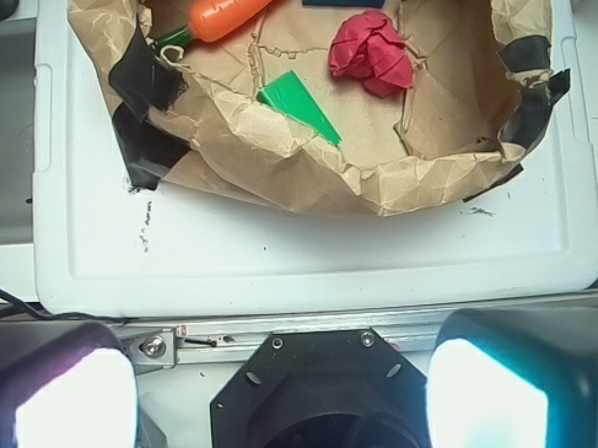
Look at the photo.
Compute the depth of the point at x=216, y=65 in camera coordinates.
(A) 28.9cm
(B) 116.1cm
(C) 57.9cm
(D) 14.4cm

(A) 28.9cm

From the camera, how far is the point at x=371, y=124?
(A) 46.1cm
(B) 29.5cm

(B) 29.5cm

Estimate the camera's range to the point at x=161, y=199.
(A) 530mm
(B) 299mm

(B) 299mm

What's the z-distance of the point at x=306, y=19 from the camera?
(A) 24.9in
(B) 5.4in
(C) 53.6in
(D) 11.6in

(D) 11.6in

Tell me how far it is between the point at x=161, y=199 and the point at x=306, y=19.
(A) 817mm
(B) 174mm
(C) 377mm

(B) 174mm

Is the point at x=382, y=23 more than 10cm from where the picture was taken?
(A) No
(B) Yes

(B) Yes

